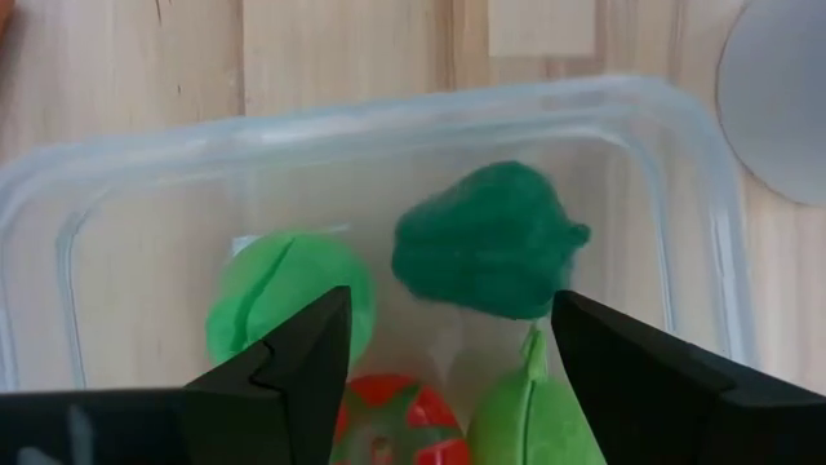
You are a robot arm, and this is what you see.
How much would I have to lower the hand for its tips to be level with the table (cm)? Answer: roughly 5.1 cm
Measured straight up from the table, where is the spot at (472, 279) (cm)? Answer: roughly 4.0 cm
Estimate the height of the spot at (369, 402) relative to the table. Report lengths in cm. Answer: roughly 4.5 cm
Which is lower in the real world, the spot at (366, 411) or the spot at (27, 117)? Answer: the spot at (27, 117)
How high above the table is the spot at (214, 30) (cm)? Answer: roughly 0.0 cm
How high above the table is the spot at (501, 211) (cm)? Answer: roughly 4.0 cm
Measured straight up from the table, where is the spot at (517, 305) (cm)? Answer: roughly 4.2 cm
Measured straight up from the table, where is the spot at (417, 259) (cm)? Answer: roughly 3.0 cm
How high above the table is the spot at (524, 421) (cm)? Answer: roughly 4.0 cm
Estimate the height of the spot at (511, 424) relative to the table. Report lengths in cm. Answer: roughly 3.9 cm
